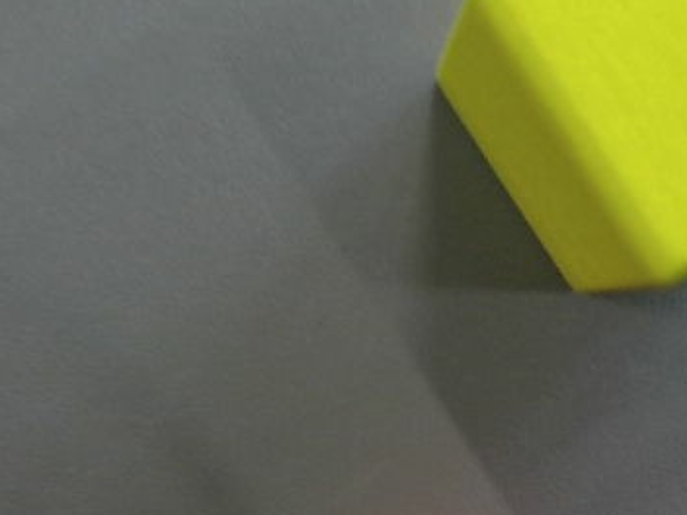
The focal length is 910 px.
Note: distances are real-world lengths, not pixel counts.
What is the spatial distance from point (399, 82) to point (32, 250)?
0.245 ft

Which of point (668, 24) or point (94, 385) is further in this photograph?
point (94, 385)

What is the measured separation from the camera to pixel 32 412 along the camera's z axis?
16.7cm

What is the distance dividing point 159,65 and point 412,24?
0.157 ft

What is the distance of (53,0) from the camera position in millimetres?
172

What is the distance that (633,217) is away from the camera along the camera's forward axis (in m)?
0.121

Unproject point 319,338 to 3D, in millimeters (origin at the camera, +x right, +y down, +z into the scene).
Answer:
(-5, 15, 169)

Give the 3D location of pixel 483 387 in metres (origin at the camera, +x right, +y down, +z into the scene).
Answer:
(0.026, 0.024, 0.168)

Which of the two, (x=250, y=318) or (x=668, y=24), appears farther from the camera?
(x=250, y=318)

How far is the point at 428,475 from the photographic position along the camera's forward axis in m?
0.167

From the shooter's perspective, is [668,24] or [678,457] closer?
[668,24]

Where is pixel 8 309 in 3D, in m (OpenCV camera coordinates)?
(-0.061, 0.010, 0.169)

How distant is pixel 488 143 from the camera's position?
159 millimetres

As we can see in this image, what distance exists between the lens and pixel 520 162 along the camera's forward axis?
14.8 cm

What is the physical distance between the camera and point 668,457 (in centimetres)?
16.8

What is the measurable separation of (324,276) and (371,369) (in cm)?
2.0

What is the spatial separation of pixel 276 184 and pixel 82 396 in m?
0.053

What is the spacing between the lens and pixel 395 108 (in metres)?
0.172

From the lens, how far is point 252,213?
0.170m

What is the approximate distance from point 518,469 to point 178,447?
0.063 meters
